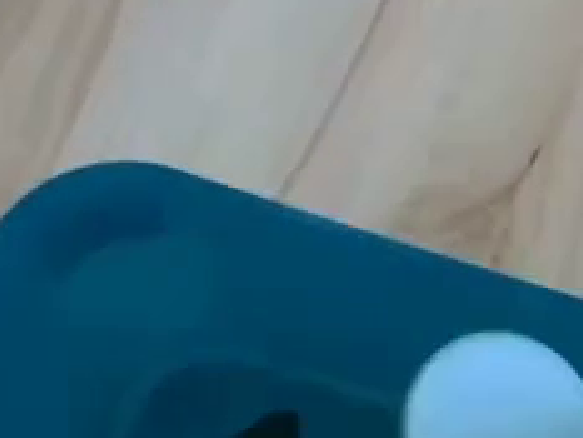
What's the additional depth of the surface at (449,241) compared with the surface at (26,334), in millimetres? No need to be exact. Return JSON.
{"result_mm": 58}
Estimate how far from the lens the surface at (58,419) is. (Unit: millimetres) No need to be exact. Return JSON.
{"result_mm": 139}
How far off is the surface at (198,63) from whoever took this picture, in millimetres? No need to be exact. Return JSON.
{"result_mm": 203}
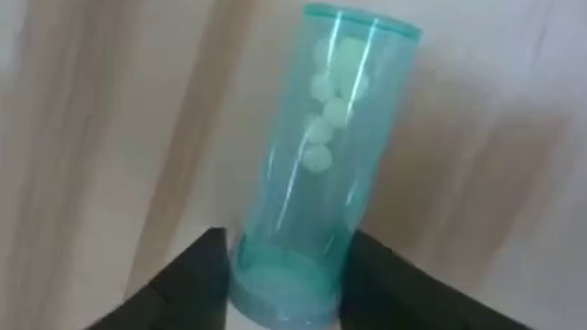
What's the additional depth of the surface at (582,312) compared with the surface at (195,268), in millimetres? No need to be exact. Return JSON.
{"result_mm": 34}
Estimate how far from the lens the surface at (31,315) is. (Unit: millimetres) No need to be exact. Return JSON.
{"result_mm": 121}
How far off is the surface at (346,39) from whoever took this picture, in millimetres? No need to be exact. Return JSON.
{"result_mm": 89}
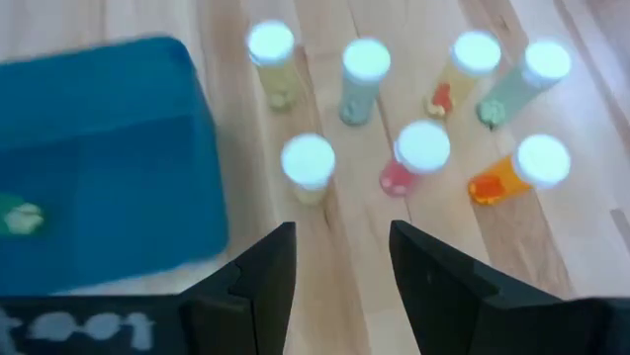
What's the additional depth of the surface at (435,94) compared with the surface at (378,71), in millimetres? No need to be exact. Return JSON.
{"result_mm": 46}
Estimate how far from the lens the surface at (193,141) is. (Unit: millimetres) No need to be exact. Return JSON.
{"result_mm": 232}
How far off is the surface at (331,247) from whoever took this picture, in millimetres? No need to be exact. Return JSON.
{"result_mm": 210}
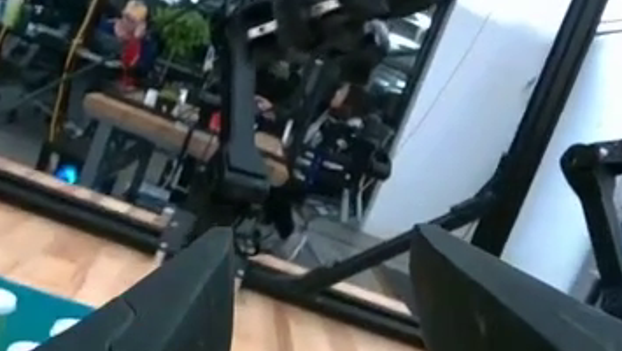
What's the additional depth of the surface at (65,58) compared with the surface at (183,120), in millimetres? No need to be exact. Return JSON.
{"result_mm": 2273}
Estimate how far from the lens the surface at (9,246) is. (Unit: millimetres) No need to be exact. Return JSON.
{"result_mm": 618}
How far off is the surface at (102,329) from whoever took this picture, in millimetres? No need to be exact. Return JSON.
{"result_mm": 66}
